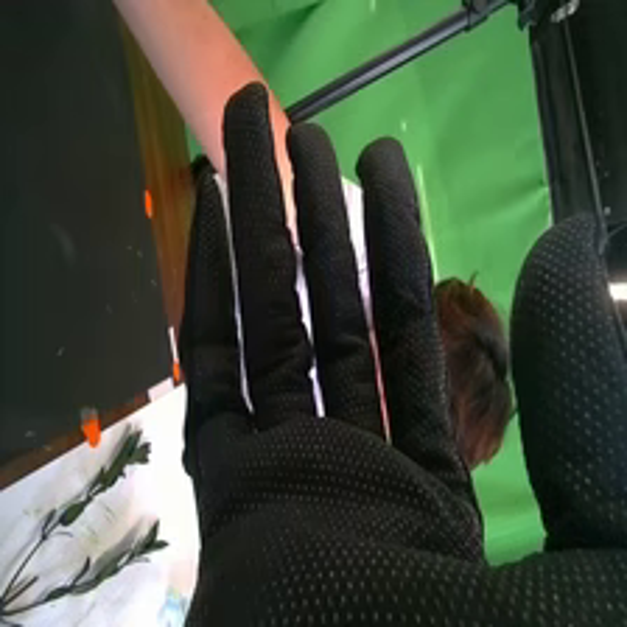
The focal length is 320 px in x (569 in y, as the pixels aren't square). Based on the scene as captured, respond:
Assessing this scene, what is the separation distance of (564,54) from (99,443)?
3.722m

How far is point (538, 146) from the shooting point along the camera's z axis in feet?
4.846

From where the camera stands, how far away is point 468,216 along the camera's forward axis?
1.509 meters

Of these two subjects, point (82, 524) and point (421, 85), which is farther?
point (421, 85)

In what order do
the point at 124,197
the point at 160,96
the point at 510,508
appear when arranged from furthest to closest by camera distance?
the point at 510,508 > the point at 160,96 > the point at 124,197

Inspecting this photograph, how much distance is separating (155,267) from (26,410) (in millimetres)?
177

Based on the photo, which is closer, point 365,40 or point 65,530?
point 65,530

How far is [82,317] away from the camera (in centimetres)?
25.4

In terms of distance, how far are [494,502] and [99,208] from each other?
5.072ft

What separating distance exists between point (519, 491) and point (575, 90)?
2503mm

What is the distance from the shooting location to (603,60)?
2.727 metres

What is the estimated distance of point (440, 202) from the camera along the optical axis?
1.508 m

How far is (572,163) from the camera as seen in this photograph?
2747mm

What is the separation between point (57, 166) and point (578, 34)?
378.5 centimetres

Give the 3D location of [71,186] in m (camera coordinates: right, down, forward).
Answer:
(-0.207, -0.059, 0.265)

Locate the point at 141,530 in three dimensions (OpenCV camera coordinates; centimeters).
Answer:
(-15.4, 10.9, 27.6)

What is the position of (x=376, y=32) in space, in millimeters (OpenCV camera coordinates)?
(278, -729, 1461)

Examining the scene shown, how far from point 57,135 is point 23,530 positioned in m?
0.176

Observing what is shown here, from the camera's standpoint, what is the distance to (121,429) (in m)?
0.274

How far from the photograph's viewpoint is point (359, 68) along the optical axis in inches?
19.92

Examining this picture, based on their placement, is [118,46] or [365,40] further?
[365,40]

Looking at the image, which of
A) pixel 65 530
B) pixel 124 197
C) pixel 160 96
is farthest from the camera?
pixel 160 96

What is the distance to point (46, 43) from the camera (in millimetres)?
263
